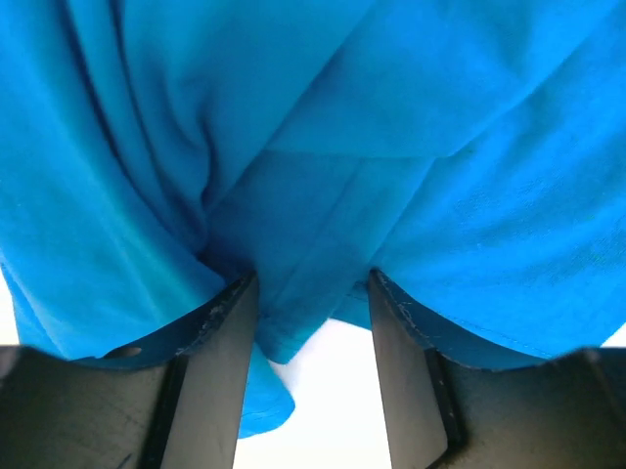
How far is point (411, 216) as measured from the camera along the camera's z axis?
132 mm

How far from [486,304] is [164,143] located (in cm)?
13.0

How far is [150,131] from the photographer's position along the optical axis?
0.359 ft

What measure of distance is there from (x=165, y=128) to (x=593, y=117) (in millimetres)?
123

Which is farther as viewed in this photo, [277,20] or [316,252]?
[316,252]

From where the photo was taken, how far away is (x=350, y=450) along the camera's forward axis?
217 millimetres

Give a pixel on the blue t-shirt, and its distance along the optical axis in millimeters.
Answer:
[391,117], 108 millimeters

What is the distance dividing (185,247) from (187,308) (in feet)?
0.067

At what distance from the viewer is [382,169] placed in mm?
123

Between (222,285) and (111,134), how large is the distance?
0.060m

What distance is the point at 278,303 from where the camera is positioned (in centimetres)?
15.9

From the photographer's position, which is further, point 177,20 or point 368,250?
point 368,250

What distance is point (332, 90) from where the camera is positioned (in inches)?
4.24

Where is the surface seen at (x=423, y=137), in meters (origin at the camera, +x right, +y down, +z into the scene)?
(0.030, -0.028, 0.109)

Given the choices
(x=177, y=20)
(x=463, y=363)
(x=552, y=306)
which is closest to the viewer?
(x=463, y=363)

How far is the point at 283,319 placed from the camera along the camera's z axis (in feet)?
0.532

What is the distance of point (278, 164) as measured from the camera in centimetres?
12.7

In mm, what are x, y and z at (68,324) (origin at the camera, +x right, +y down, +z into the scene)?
(-109, 40, 165)
